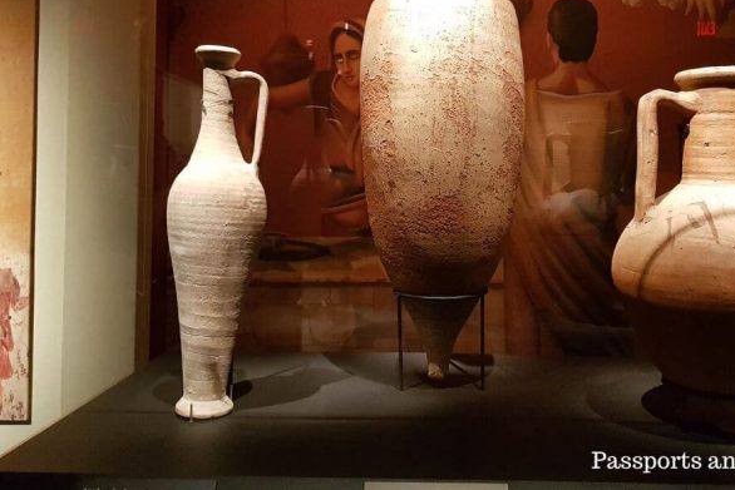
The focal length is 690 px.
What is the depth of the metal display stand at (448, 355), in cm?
150.7
